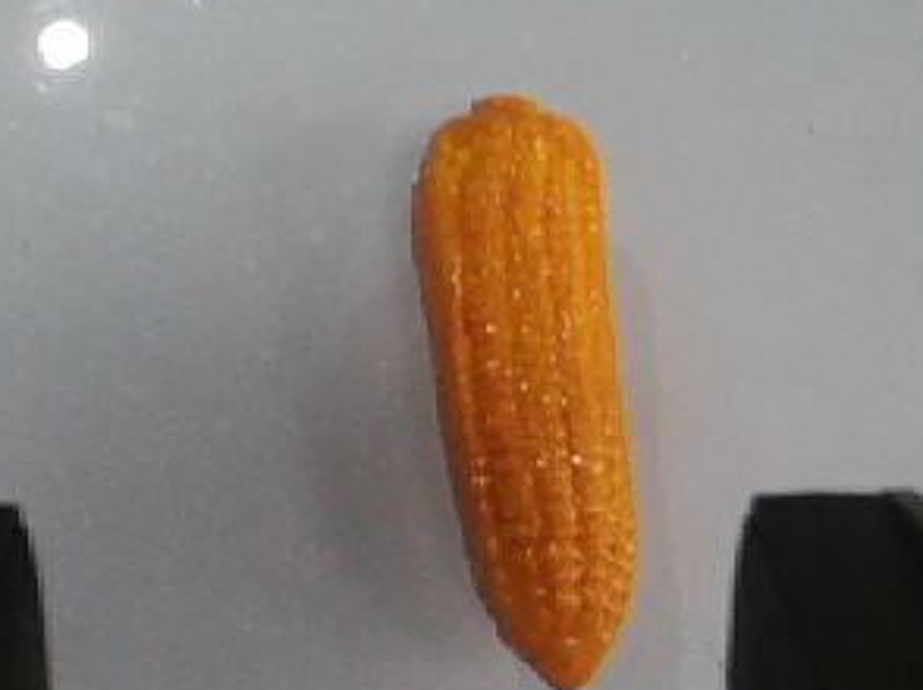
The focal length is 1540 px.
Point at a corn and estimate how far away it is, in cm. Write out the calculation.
Location: (510, 202)
Endpoints: (495, 98), (558, 687)
Size in pixels = sqrt((558 - 495)^2 + (687 - 98)^2) = 592 px
True size: about 13.6 cm
Depth = focal length * true size / size in pixels = 1540 * 13.6 / 592 = 35.4 cm
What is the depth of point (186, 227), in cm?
40.9
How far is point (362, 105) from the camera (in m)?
0.419
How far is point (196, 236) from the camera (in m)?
0.408
